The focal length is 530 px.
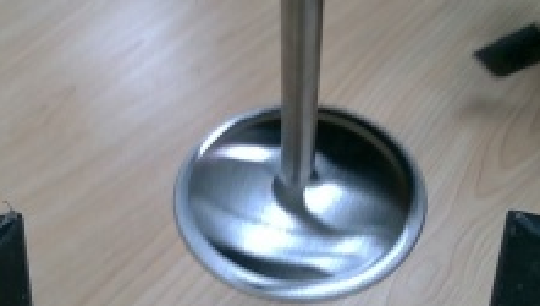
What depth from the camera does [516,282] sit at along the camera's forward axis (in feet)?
0.305

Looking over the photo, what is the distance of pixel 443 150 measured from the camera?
1.136 ft

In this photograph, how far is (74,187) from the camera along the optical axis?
1.083 feet

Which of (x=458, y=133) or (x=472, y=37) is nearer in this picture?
(x=458, y=133)

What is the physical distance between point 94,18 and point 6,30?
0.259 ft

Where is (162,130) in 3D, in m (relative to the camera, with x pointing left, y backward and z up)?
(0.075, -0.363, 0.015)

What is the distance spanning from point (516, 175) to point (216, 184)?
17.7 cm

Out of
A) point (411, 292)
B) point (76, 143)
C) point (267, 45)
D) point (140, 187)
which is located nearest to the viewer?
point (411, 292)

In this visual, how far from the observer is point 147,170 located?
1.111 feet

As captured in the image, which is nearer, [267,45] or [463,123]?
[463,123]

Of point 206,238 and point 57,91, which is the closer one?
point 206,238

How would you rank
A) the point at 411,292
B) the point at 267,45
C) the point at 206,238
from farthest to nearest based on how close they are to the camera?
1. the point at 267,45
2. the point at 206,238
3. the point at 411,292

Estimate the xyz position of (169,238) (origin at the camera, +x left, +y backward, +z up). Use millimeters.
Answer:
(59, -302, -50)

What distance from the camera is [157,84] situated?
0.397 meters

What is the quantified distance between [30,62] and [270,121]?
8.32 inches

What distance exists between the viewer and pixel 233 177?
32.9 cm

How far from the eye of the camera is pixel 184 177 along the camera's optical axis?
33.0 cm

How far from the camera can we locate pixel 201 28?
1.453ft

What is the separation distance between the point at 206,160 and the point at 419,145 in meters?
0.134

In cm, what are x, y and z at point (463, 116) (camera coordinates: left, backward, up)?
(-12.3, -36.6, 2.3)

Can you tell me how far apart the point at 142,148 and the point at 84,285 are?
0.349ft

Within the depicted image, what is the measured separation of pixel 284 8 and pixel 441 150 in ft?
0.529

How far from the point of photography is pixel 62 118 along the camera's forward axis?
37.3 cm
